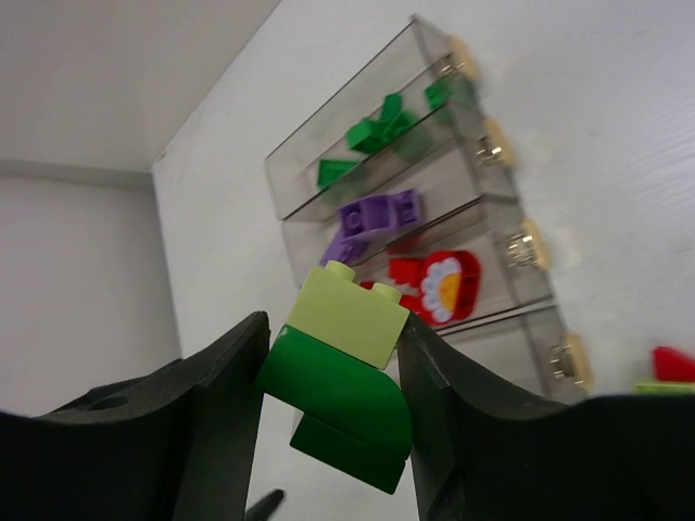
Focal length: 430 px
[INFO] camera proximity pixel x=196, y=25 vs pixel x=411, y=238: pixel x=411, y=238
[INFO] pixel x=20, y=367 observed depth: 684 millimetres
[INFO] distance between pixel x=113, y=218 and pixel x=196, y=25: 480 millimetres
